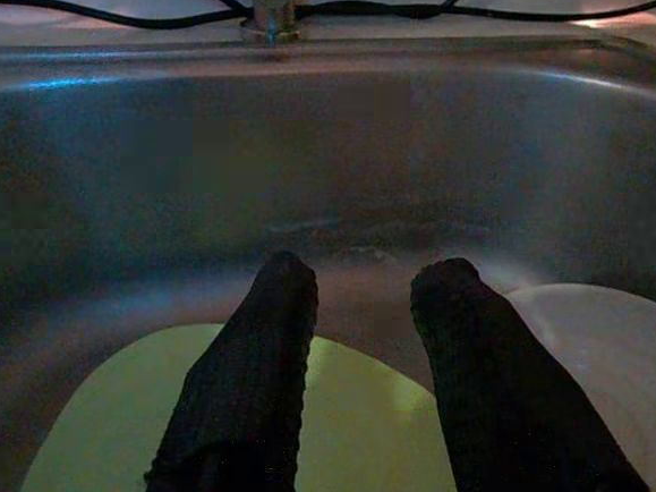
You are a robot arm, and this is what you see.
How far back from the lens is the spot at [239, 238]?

approximately 329 millimetres

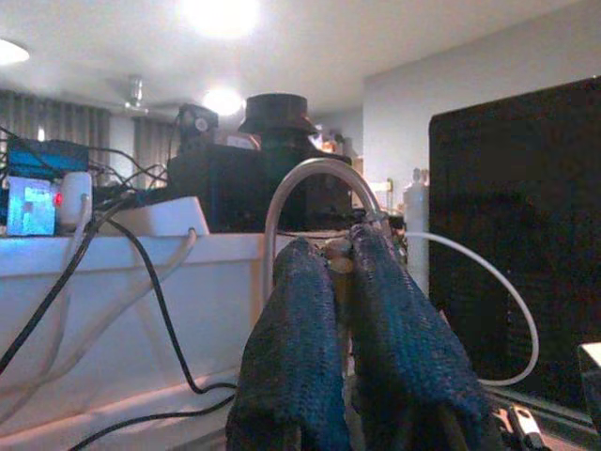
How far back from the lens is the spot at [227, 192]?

approximately 639 millimetres

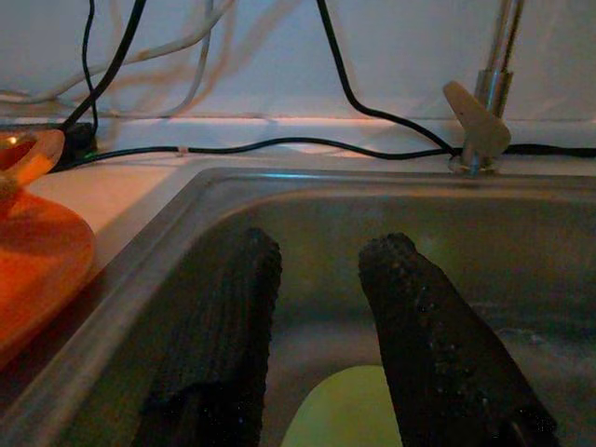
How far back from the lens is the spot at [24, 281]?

approximately 184 millimetres

